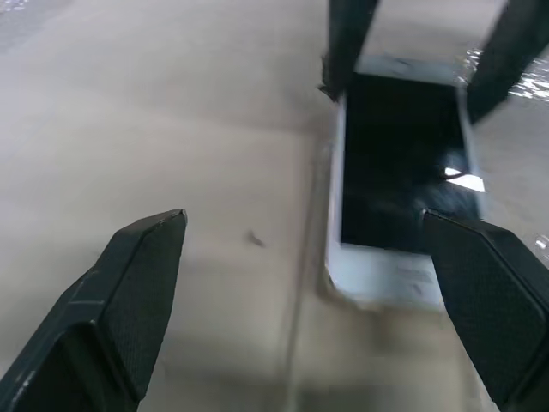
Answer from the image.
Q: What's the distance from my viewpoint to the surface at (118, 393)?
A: 0.065 meters
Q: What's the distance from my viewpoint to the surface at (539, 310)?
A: 0.057 meters
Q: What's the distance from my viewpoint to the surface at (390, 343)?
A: 0.100 meters
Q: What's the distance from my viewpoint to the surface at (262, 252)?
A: 0.119 meters
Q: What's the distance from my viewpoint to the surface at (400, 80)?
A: 0.145 meters
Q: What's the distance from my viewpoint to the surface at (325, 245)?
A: 0.121 meters
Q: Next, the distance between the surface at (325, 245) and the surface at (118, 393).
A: 0.078 meters
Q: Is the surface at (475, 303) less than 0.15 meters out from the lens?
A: Yes
